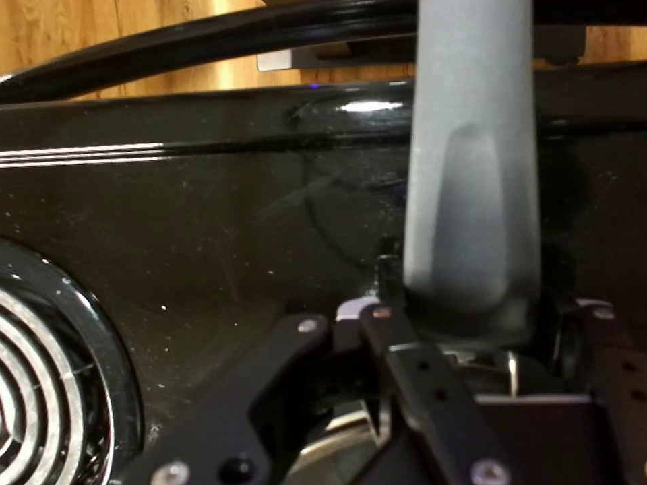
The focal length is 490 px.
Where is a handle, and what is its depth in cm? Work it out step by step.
Pixel: (469, 168)
Edge pixels: (408, 173), (538, 173)
Size in pixels = 538 - 408 = 130 px
Physical size: about 3.9 cm
Depth = focal length * physical size / size in pixels = 490 * 3.9 / 130 = 14.7 cm
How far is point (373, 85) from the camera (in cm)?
21.2
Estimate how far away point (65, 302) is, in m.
0.24
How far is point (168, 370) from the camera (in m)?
0.24
